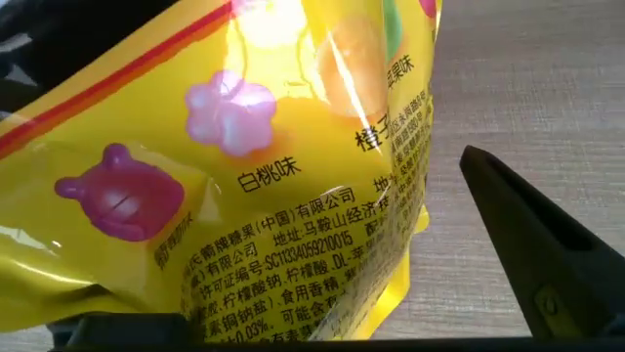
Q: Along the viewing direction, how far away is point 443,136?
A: The range from the camera to point 443,136 is 22.0 centimeters.
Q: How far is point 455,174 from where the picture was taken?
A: The camera depth at point 455,174 is 20.9 centimeters.
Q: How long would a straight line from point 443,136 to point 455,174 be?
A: The vector from point 443,136 to point 455,174 has a length of 2.9 centimeters.
